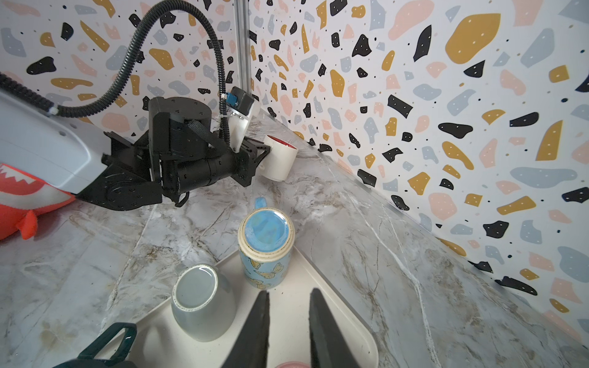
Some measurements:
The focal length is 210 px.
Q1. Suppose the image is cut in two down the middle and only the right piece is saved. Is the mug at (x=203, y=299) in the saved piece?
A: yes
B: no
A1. B

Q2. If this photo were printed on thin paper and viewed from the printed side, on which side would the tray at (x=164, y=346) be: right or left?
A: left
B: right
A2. A

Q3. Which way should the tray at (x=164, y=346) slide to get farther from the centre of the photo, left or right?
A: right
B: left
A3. B

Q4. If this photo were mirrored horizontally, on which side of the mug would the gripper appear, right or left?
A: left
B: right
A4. A

